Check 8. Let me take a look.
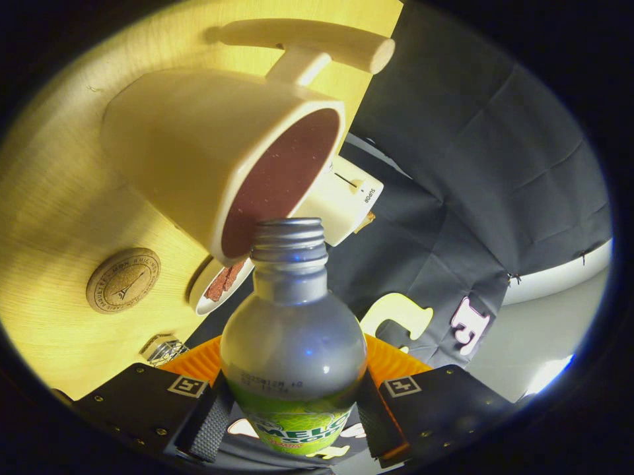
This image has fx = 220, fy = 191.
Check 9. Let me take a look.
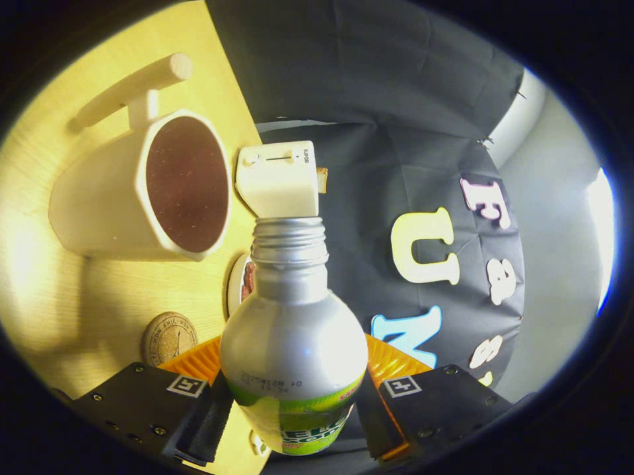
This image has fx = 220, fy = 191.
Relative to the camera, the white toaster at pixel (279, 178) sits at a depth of 35.9 centimeters.
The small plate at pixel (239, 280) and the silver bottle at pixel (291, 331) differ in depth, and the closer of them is the silver bottle.
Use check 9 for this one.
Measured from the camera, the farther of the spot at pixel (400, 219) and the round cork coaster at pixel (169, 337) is the spot at pixel (400, 219).
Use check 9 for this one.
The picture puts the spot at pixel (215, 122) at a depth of 32.8 centimeters.
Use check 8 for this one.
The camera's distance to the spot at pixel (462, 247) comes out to 94.0 centimeters.
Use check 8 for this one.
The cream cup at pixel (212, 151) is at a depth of 5.0 centimeters.
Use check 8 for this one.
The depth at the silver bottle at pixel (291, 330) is 7.3 centimeters.
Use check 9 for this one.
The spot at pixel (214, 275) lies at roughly 29.1 centimeters from the camera.
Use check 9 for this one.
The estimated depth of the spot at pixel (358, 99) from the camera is 76.6 centimeters.
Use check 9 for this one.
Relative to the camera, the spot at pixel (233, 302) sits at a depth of 30.1 centimeters.
